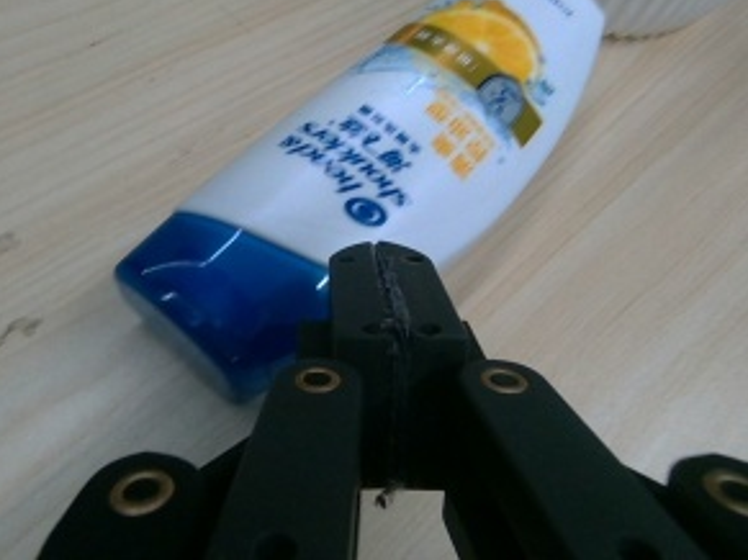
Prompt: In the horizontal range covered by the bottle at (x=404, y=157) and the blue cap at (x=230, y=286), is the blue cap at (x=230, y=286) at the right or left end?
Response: left

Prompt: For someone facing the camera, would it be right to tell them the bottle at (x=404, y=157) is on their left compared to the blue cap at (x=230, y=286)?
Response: yes

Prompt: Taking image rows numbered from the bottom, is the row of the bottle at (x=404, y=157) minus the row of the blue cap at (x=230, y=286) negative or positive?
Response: positive

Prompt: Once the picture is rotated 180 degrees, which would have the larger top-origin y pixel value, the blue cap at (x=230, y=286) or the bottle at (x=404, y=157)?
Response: the bottle

